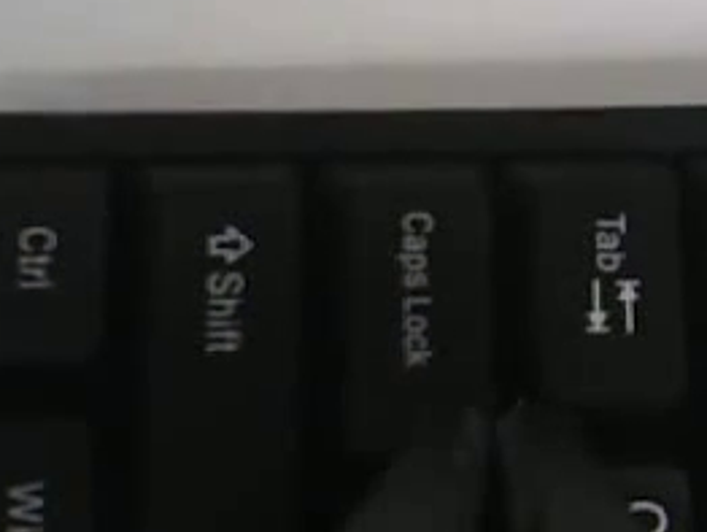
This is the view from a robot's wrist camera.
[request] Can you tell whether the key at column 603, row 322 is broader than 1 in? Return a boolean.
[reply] False
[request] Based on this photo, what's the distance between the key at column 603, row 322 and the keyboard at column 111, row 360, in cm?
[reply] About 4.8 cm apart.
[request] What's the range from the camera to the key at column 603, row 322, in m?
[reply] Around 0.131 m.
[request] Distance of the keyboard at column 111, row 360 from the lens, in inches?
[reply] About 5.1 in from the camera.
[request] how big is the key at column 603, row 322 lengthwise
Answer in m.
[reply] It's about 0.025 m long.
